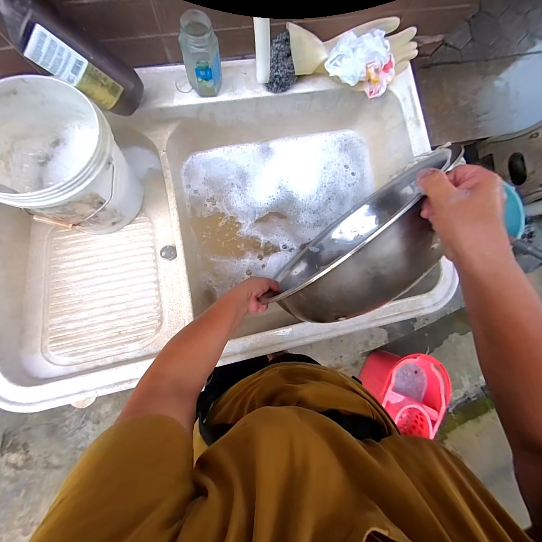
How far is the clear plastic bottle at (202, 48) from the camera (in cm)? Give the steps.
Edges: (191, 9), (210, 96)
Physical span ≈ 15.8 cm
Span in pixels = √((210 - 191)² + (96 - 9)²) = 89 px
Focal length ≈ 250 px
Distance from the camera = focal length · physical span / span in pixels = 250 · 15.8 / 89 = 44.4 cm
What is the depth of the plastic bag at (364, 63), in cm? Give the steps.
Edges: (324, 63), (395, 63)
Physical span ≈ 14.3 cm
Span in pixels = 395 - 324 = 71 px
Distance from the camera = focal length · physical span / span in pixels = 250 · 14.3 / 71 = 50.4 cm
